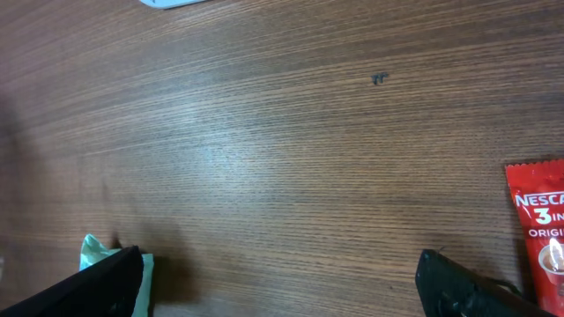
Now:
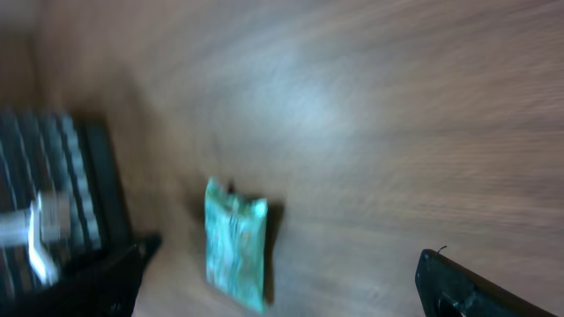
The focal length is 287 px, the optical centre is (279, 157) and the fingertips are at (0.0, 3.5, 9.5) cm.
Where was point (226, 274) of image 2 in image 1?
out of view
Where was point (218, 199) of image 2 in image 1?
[97, 254]
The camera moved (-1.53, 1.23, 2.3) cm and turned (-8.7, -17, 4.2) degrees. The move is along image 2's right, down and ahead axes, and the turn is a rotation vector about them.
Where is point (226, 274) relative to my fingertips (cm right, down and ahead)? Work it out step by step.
Same point in image 1: out of view, so can't triangulate
Estimated depth ≈ 29.4 cm
Right of the camera = (x - centre x) · depth / focal length = (226 - 279) · 29.4 / 287 = -5.4 cm
Down from the camera = (y - centre y) · depth / focal length = (274 - 157) · 29.4 / 287 = 12.0 cm
From the fingertips = (right, down, depth) - fingertips = (-5.4, 12.0, 29.4) - (0.0, 3.5, 9.5) = (-5.4, 8.5, 19.9) cm
If I closed now, would that point be between the fingertips? no
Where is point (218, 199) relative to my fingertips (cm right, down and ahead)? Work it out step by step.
Same point in image 1: (97, 254)
Lens distortion: small
With the camera's turn undone = (97, 254) rotated by (8.7, 17, -4.2) degrees = (209, 207)
Parallax in x = 209 - 218 = -9 px, too small to triangulate
Estimated depth ≈ 28.9 cm
Right of the camera = (x - centre x) · depth / focal length = (218 - 279) · 28.9 / 287 = -6.1 cm
Down from the camera = (y - centre y) · depth / focal length = (199 - 157) · 28.9 / 287 = 4.2 cm
From the fingertips = (right, down, depth) - fingertips = (-6.1, 4.2, 28.9) - (0.0, 3.5, 9.5) = (-6.1, 0.7, 19.4) cm
If I closed now, would that point be between the fingertips? no
